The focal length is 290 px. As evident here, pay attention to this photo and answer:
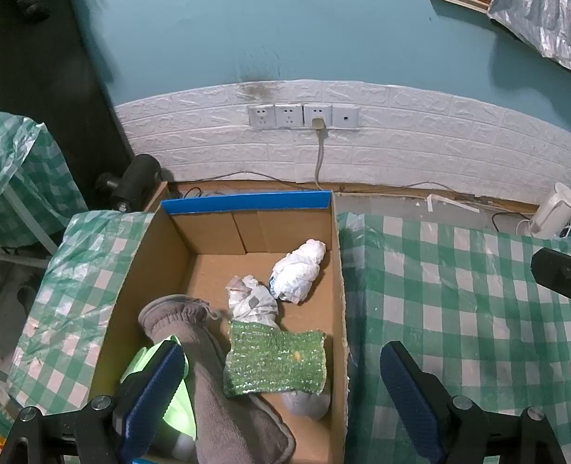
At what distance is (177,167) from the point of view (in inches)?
40.86

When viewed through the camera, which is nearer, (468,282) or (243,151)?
(468,282)

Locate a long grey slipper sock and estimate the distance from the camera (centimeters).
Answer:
[216,385], 22.5 centimeters

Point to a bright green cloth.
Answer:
(174, 406)

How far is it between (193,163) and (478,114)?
39.37 inches

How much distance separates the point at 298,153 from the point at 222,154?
0.27 meters

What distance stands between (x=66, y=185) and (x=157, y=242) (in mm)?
367

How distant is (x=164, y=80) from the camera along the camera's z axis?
0.77m

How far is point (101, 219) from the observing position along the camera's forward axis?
47.7 cm

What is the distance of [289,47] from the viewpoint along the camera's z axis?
66.9 cm

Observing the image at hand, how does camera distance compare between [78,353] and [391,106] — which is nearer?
[78,353]

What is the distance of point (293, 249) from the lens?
0.40 meters

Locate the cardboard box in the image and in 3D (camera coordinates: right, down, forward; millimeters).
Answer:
[340,305], at (48, 62, 237)

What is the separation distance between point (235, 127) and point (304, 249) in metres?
0.67

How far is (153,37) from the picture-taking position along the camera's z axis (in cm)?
64.8

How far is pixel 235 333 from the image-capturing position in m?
0.28

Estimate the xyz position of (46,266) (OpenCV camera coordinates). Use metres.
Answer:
(-0.689, 0.075, 0.612)

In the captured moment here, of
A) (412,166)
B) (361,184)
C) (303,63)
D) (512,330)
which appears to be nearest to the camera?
(512,330)

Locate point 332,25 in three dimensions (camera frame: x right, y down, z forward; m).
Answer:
(0.123, -0.546, 0.606)

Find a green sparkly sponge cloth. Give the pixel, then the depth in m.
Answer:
[276, 362], 0.256 m

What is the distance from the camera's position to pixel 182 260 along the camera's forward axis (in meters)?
0.40

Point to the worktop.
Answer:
(469, 324)
